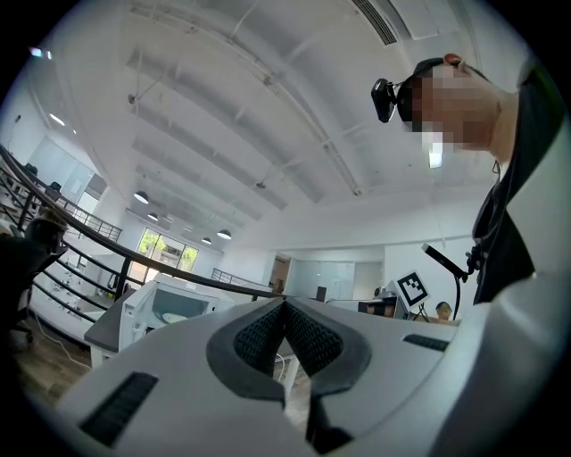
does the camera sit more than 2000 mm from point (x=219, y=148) yes
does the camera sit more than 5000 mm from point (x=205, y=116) no
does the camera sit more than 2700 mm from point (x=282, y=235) yes
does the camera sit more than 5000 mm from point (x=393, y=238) no
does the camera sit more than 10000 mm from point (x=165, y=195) no
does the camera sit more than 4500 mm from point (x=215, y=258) yes
